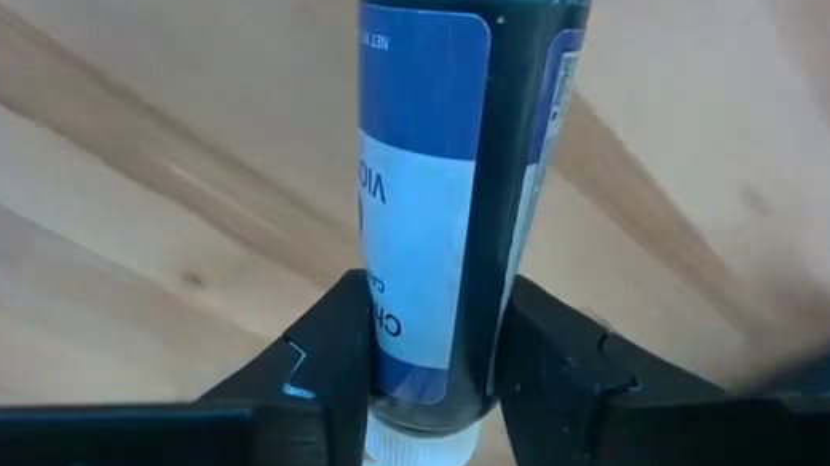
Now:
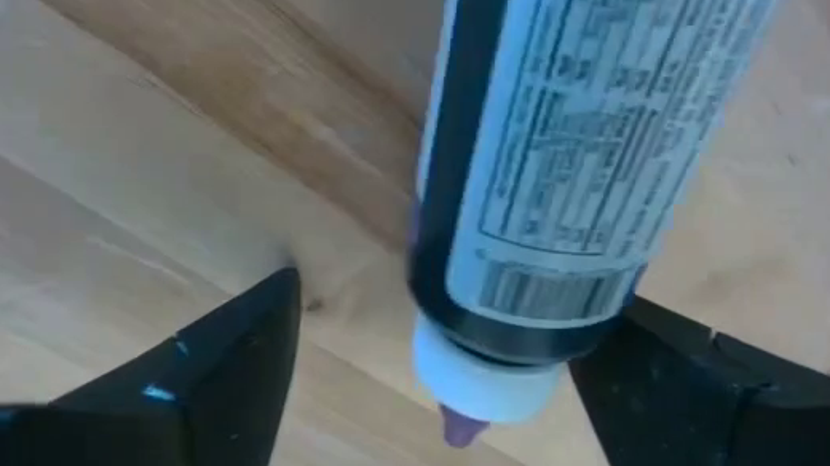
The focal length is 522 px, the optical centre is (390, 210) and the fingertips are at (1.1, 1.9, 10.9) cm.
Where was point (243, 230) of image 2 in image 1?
[138, 231]
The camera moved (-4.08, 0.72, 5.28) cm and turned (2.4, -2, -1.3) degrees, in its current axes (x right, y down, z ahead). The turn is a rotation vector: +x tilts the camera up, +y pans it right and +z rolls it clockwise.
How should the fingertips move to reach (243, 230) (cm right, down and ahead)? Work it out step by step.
Same point in image 1: (138, 231)
Lens distortion: small
Without the rotation = (138, 231) rotated by (-2.4, 2, 1.3) degrees = (159, 247)
Parallax in x = 159 - 243 = -84 px
Pixels from centre = 159 - 390 = -231 px
Depth = (focal length × move right - pixels from centre × move ahead) / parallax = (522 × (-4.08) - (-231) × 5.28) / (-84) = (-2129.76 - (-1219.68)) / (-84) = -910.08 / (-84) = 10.8 cm
Right of the camera = (x - centre x) × depth / focal length = (243 - 390) × 10.8 / 522 = -3.0 cm
Down from the camera = (y - centre y) × depth / focal length = (230 - 210) × 10.8 / 522 = 0.4 cm
Offset = (right, down, depth) - fingertips = (-3.0, 0.4, 10.8) - (1.1, 1.9, 10.9) = (-4.1, -1.5, -0.1) cm
Between the fingers? maybe
